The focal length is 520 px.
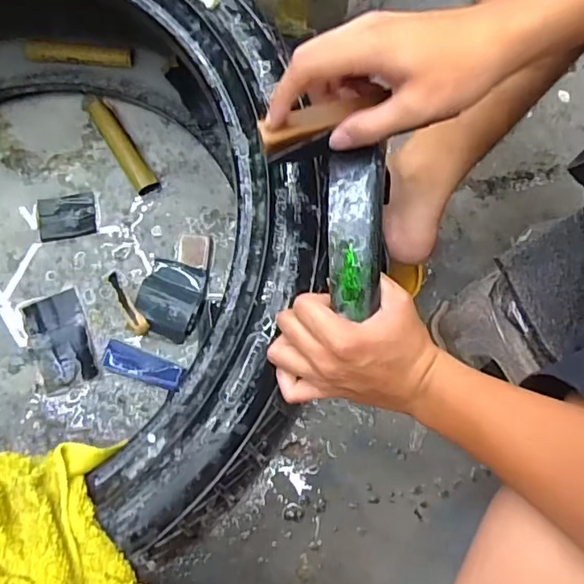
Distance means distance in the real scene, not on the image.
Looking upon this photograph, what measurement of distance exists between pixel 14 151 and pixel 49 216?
110 mm

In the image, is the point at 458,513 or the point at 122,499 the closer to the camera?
the point at 122,499

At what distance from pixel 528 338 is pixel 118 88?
58.5 centimetres

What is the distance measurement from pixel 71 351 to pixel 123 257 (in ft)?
0.43

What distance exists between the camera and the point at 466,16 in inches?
11.78

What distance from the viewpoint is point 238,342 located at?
1.298ft

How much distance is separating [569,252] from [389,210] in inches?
6.48

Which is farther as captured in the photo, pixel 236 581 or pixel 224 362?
pixel 236 581

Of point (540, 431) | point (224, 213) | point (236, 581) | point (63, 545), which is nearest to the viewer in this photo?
point (540, 431)

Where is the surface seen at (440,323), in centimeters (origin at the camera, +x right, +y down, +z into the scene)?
(18.2, 3.9, 63.3)

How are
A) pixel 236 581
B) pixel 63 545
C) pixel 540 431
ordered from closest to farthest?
pixel 540 431
pixel 63 545
pixel 236 581

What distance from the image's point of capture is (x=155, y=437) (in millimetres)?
392

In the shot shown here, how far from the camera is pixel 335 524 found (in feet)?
1.99

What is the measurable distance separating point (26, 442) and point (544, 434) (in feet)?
1.89

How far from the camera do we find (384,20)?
29.9cm

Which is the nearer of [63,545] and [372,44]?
[372,44]

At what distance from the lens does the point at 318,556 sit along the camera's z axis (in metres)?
0.60

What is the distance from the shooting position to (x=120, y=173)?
69.1cm

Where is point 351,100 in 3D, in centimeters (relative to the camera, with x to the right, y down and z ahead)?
(3.9, -12.7, 34.3)

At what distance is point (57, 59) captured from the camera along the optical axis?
69.1cm

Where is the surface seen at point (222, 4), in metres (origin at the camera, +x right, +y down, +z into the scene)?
(-0.062, -0.254, 0.458)

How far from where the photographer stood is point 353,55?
0.980 ft

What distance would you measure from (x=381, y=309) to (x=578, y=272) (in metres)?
0.21
